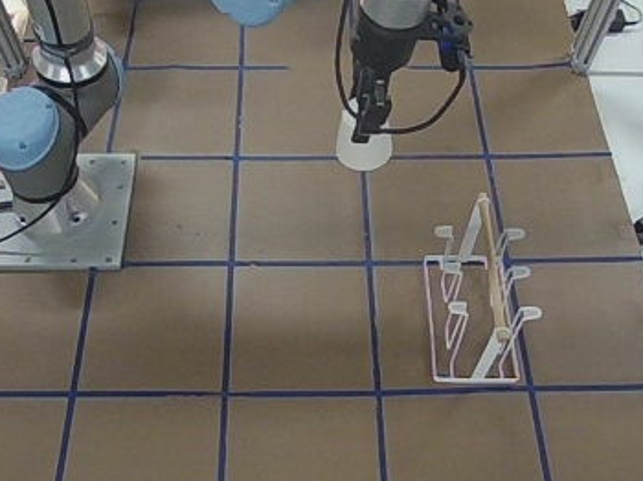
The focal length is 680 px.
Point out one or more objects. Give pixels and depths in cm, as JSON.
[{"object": "white wire cup rack", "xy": [474, 324], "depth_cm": 111.7}]
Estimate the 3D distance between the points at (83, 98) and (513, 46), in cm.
90.9
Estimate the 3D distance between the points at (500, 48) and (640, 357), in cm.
73.2
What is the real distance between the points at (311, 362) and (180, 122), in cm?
58.1
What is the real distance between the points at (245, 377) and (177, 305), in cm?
17.8
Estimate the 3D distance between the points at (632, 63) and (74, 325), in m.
1.33
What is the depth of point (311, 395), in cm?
106.1
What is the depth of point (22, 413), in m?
1.05
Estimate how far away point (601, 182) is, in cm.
126.4
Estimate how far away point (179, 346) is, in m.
1.11
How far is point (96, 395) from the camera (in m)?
1.06
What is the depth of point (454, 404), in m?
1.05
